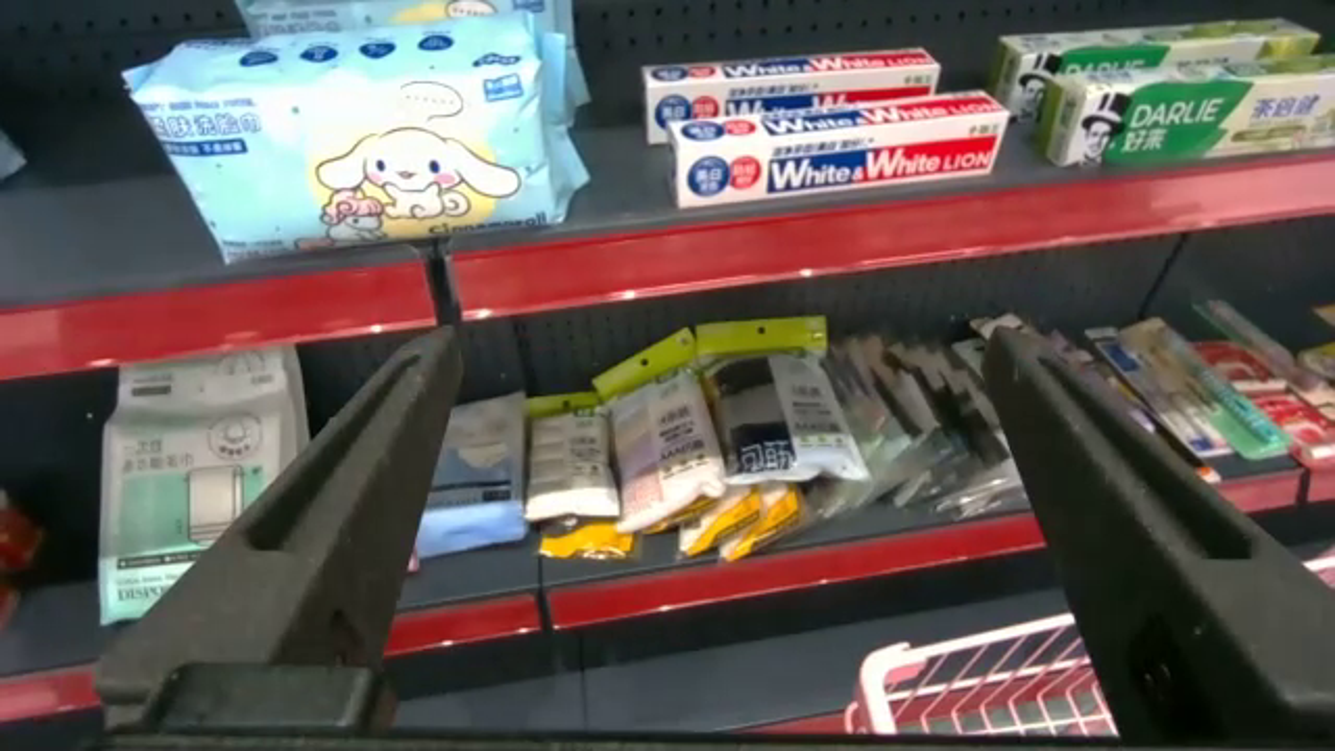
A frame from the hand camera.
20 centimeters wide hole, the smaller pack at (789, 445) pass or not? yes
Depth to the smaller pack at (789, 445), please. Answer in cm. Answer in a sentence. From the lens, the smaller pack at (789, 445) is about 67.1 centimeters away.
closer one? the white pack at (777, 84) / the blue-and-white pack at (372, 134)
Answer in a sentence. In this photo, of the white pack at (777, 84) and the blue-and-white pack at (372, 134), the one closer to the camera is the blue-and-white pack.
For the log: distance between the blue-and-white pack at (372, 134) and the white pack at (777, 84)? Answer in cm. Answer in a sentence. Between the blue-and-white pack at (372, 134) and the white pack at (777, 84), the distance is 26.6 centimeters.
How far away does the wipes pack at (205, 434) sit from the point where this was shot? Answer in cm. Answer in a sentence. The depth at the wipes pack at (205, 434) is 69.8 centimeters.
